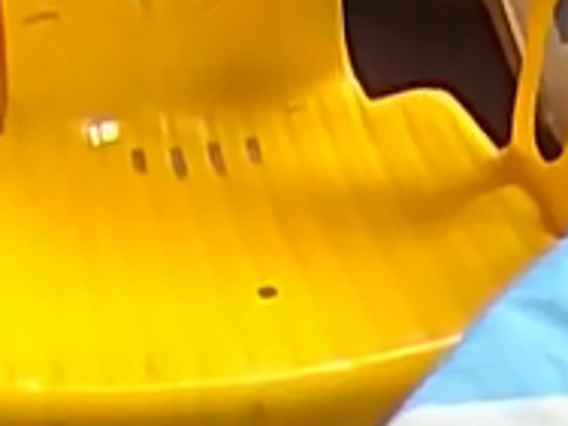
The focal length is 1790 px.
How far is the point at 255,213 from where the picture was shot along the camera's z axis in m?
1.334

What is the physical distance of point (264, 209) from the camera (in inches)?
52.27

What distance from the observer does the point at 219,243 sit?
1.312 m

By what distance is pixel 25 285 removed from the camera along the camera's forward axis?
51.89 inches

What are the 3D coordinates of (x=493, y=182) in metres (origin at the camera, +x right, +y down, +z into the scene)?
(0.148, -0.021, 1.256)

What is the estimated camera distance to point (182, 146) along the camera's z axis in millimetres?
1384

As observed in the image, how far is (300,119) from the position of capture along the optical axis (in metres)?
1.387

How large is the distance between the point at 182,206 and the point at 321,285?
0.390ft

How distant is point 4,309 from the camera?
4.323 ft

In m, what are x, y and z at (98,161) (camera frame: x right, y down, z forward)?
(-0.138, -0.038, 1.347)

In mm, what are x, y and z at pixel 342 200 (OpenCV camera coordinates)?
(43, -9, 1298)

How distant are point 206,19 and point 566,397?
1111 mm

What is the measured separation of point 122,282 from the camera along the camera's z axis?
51.39 inches

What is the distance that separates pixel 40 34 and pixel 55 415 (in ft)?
1.336

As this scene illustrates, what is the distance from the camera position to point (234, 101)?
4.540ft
